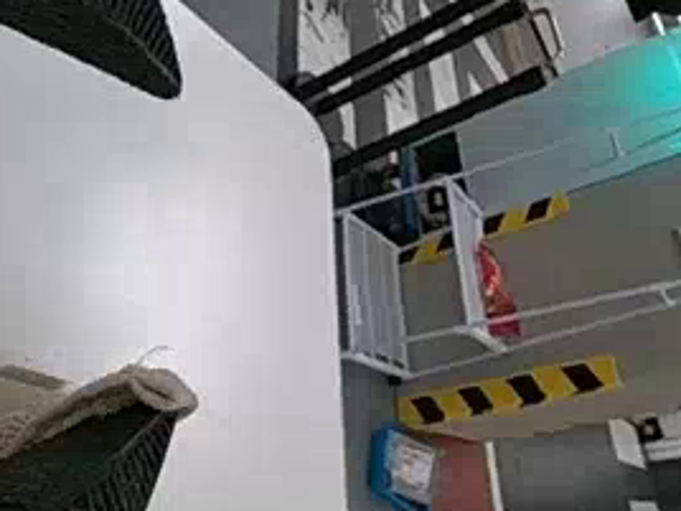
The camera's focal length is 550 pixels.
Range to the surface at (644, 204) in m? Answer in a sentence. The depth is 1.77 m.
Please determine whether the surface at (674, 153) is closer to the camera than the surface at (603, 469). Yes.
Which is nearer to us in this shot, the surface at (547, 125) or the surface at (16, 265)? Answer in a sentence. The surface at (16, 265) is nearer.
